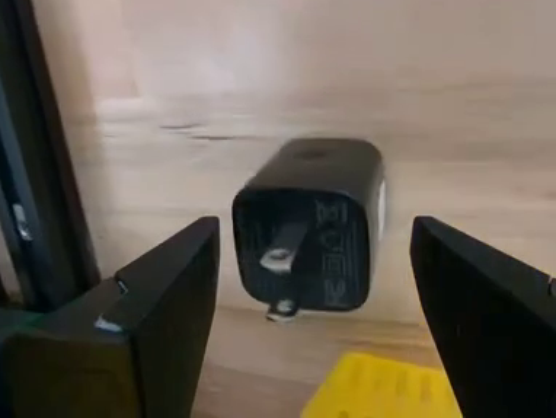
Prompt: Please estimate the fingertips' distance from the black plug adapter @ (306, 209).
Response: I estimate 9 millimetres.

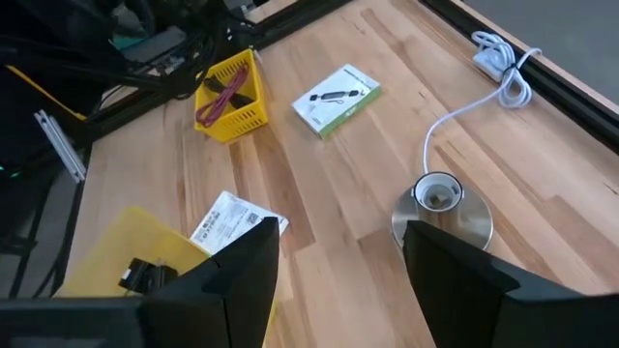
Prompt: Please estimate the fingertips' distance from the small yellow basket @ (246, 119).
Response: I estimate 422 millimetres.

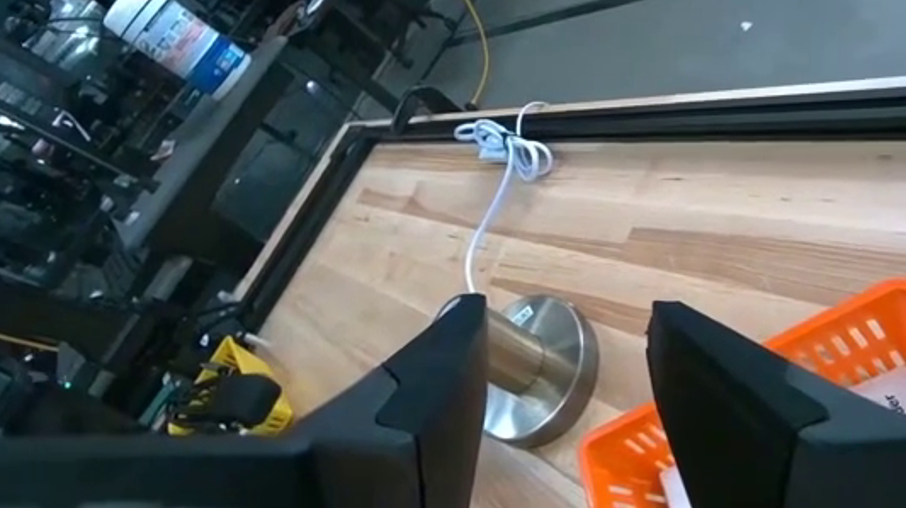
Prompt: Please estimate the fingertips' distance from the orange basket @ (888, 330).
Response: I estimate 165 millimetres.

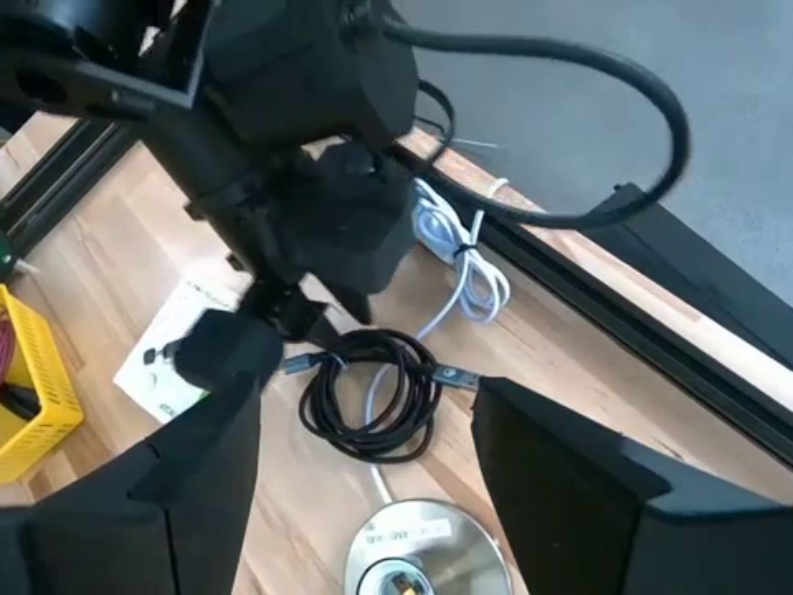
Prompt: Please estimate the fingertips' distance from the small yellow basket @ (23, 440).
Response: I estimate 410 millimetres.

